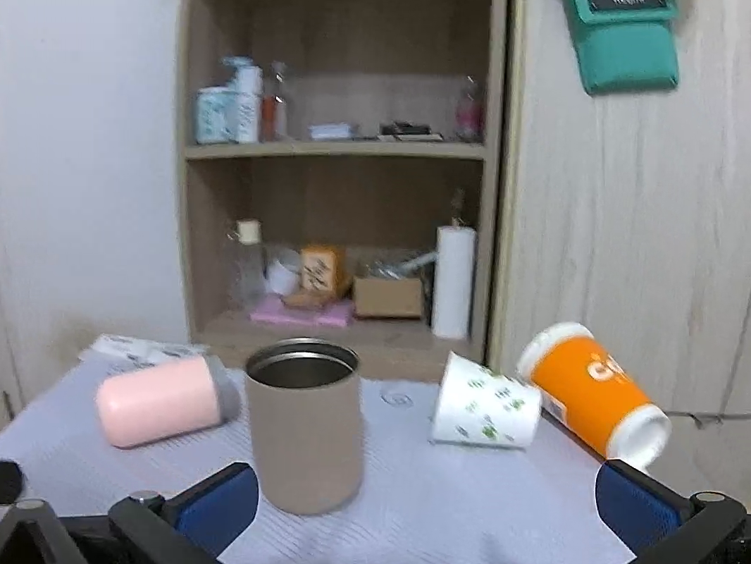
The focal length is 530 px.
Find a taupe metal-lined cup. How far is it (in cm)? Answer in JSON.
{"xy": [305, 426], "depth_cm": 30.6}
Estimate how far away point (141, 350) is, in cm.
101.7
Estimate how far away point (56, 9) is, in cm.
87.8
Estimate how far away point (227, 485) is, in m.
0.11
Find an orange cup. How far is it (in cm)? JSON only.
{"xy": [594, 398], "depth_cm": 41.0}
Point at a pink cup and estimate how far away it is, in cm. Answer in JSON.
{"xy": [167, 400], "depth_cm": 38.7}
